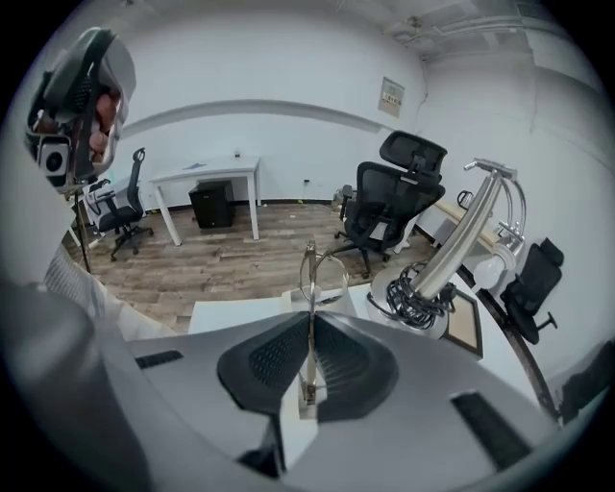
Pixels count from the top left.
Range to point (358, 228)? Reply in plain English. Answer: 3.6 ft or so.
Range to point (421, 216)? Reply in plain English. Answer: 7.1 ft or so.
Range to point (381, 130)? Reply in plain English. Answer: 6.1 ft or so.
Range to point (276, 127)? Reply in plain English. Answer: 5.3 ft or so.
